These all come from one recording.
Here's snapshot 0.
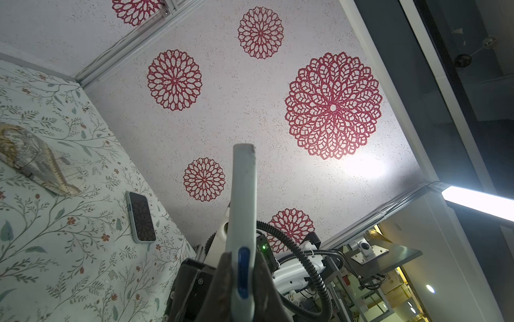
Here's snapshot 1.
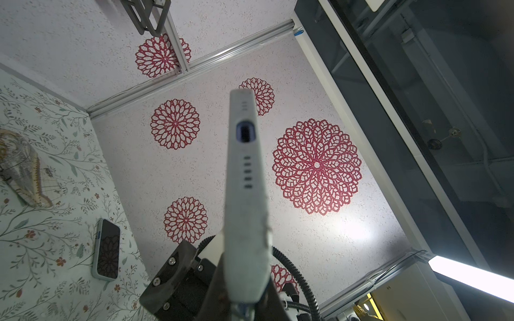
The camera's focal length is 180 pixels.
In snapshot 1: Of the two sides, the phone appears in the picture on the left.
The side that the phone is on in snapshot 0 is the left.
